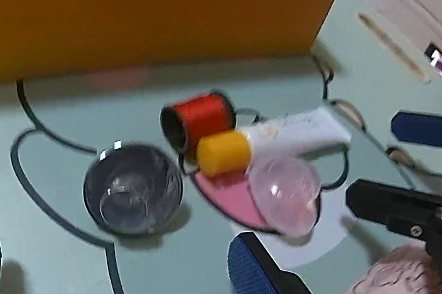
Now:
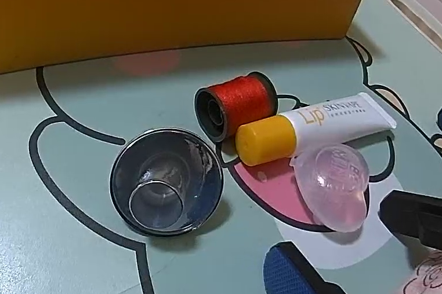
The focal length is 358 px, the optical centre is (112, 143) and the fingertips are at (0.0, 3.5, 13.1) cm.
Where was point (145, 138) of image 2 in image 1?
[114, 151]
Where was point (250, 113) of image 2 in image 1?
[209, 129]
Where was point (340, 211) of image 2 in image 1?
[291, 217]
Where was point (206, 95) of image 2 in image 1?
[170, 112]
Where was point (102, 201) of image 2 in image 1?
[76, 205]
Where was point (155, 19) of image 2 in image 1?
[127, 40]
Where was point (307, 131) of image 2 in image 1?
[262, 145]
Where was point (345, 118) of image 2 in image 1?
[299, 133]
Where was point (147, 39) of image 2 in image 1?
[119, 57]
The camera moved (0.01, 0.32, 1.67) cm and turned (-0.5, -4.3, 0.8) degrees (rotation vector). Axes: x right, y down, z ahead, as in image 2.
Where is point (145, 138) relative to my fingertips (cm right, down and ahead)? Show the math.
Same point in image 1: (114, 151)
Lens distortion: too large to triangulate
Depth by eye ≈ 11.2 cm
Right of the camera = (x − centre x) × depth / focal length = (145 − 112) × 11.2 / 358 = 1.0 cm
Down from the camera = (y − centre y) × depth / focal length = (138 − 143) × 11.2 / 358 = -0.2 cm
Offset = (right, down, depth) − fingertips = (1.0, -0.2, 11.2) − (0.0, 3.5, 13.1) = (1.0, -3.7, -1.9) cm
Between the fingers? no
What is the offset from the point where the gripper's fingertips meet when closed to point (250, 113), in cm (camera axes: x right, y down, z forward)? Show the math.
Same point in image 1: (209, 129)
Lens distortion: too large to triangulate
Depth by eye ≈ 12.9 cm
Right of the camera ≈ 5.3 cm
Down from the camera ≈ -1.1 cm
Offset = (right, down, depth) − fingertips = (5.3, -1.1, 12.9) − (0.0, 3.5, 13.1) = (5.3, -4.6, -0.2) cm
Between the fingers? no
